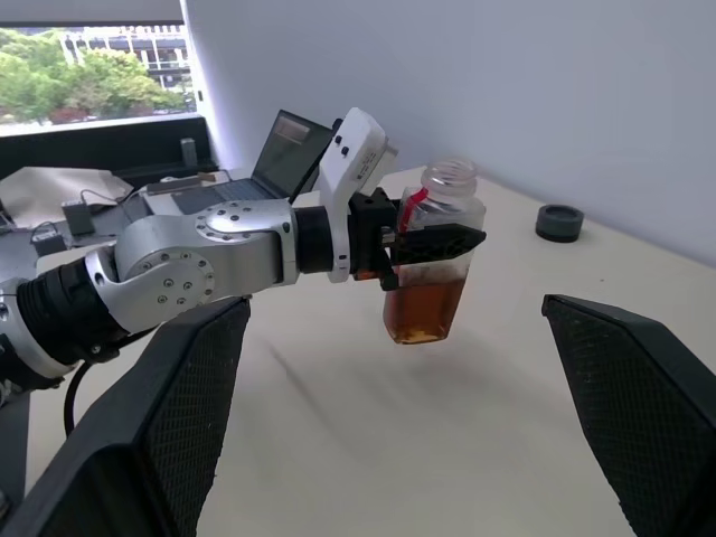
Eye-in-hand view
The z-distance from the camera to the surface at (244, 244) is 0.265 metres.
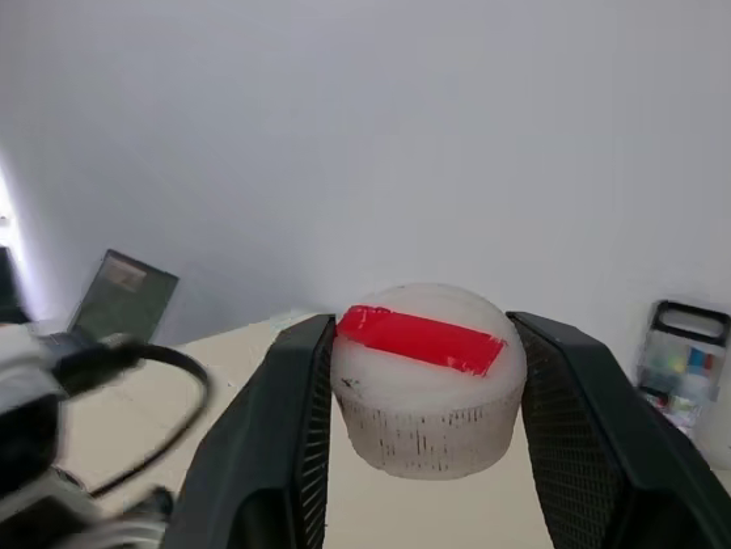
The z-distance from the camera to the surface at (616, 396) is 0.068 metres.
